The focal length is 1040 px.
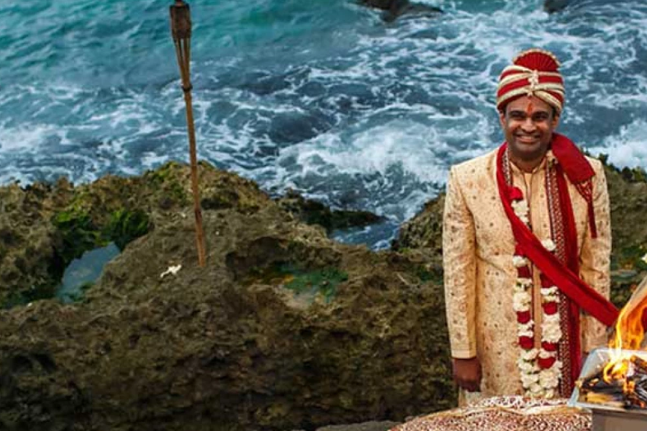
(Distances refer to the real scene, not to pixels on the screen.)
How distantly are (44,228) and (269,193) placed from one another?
13.2ft

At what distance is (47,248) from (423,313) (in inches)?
121

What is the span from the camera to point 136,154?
1357 centimetres

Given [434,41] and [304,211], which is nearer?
[304,211]

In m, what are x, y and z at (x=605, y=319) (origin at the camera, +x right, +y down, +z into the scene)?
(1.28, 0.47, 4.66)

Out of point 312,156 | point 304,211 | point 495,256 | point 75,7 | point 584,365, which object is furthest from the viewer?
point 75,7

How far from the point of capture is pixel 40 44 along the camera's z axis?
18.2 metres

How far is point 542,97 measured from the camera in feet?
13.7

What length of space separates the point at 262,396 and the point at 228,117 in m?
7.99

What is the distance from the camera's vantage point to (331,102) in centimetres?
1443

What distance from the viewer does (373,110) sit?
14.1 metres

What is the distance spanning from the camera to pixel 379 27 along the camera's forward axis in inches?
680

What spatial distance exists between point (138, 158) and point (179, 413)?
7.16m

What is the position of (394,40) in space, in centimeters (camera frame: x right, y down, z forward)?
(114, -278, 1664)

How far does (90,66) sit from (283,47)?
312cm

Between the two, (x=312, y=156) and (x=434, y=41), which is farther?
(x=434, y=41)

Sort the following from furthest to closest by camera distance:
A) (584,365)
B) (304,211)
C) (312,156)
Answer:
(312,156), (304,211), (584,365)

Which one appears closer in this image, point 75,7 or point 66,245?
point 66,245

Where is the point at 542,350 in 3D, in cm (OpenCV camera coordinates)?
(101, 63, 476)

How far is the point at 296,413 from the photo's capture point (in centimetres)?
687

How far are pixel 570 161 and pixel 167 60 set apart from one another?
1322cm

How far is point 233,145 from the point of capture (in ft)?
43.9

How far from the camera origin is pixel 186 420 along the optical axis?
22.1 ft
